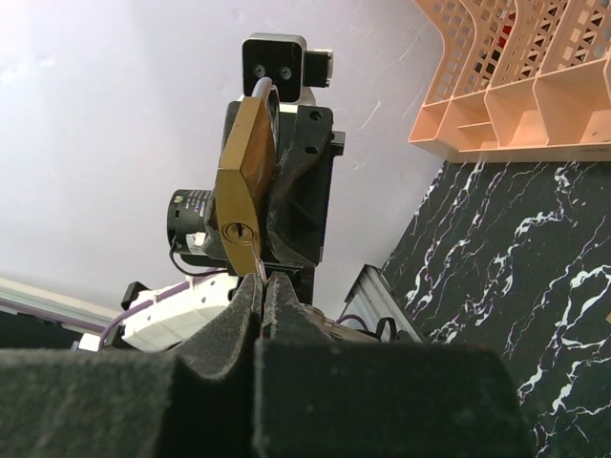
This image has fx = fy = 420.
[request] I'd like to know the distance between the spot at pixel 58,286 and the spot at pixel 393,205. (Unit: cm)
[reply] approx. 66.8 centimeters
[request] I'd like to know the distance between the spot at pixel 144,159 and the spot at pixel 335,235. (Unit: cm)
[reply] approx. 38.3 centimeters
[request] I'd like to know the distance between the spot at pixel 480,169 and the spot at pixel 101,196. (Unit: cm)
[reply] approx. 63.7 centimeters
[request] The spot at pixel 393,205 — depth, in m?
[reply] approx. 0.818 meters
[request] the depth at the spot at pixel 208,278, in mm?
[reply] approx. 432 millimeters
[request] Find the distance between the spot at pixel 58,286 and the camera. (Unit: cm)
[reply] approx. 77.3 centimeters
